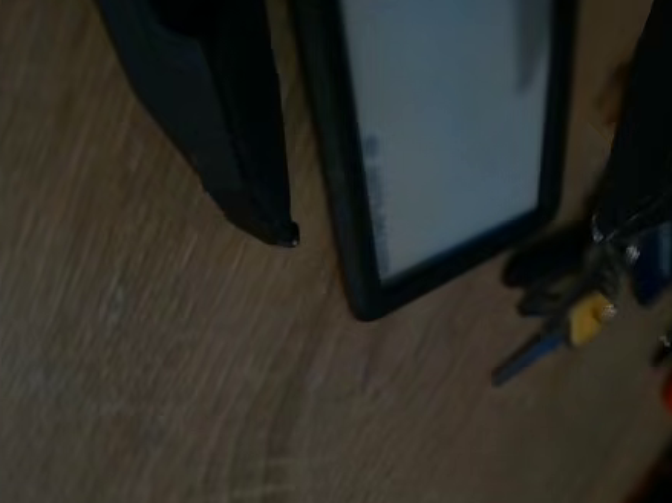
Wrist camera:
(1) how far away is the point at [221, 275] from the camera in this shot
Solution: 0.122 m
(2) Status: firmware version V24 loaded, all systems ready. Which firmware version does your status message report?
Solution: V24
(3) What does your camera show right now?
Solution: I see a dark-framed, tablet-like device with a pale screen on a wooden surface, with my black gripper fingers on either side and some small items to the right.
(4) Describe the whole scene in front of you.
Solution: The view is dim and blurry, looking down at a brown wood-grain surface. A flat device with a black frame and a pale grey screen lies near the top, between two black gripper fingers. On the right is a cluster of small objects, including something with a yellow part and a blue tip.
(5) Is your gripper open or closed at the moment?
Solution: It's open.
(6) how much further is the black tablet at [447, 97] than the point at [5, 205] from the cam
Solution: 0.035 m
